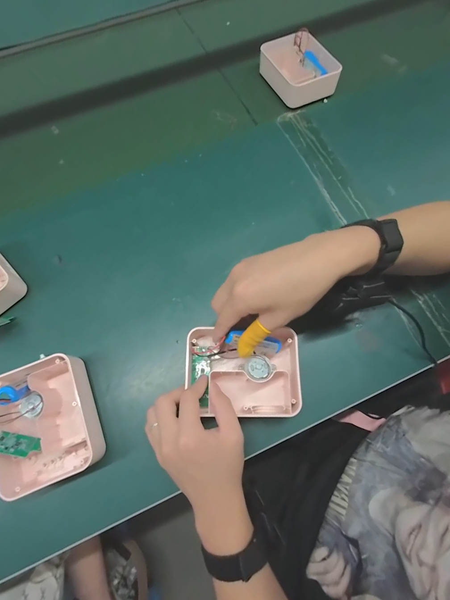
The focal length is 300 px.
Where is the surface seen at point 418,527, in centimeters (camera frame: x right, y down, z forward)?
(19.6, 23.0, 30.0)

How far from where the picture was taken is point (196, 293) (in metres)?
0.405

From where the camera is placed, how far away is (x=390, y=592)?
297 millimetres

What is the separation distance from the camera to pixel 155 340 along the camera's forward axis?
0.389 meters

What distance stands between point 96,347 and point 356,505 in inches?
15.11

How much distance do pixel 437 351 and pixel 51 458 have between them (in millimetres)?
484

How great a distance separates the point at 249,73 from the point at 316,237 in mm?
447

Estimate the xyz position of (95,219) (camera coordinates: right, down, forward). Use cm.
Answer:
(-19.3, -12.0, 44.2)

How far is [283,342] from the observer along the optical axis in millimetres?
375

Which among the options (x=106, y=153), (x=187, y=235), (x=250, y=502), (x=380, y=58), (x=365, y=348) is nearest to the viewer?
(x=250, y=502)

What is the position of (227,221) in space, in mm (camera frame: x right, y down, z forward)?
(3, -116, 438)

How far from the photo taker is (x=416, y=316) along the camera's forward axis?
39.7cm

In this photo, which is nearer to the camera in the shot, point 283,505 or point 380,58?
point 283,505

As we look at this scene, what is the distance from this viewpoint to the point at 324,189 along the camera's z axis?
45.3 centimetres

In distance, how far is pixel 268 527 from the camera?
0.322m

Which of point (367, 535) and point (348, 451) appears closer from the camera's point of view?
point (367, 535)

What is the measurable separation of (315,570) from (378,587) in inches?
3.33

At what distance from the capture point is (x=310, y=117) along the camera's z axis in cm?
49.7

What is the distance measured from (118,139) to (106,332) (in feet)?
1.059

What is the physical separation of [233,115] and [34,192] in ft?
1.161

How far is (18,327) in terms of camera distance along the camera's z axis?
394mm

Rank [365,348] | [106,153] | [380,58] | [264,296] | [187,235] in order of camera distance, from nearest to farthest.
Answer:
[264,296] → [365,348] → [187,235] → [106,153] → [380,58]

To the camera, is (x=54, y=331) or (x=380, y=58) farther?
(x=380, y=58)
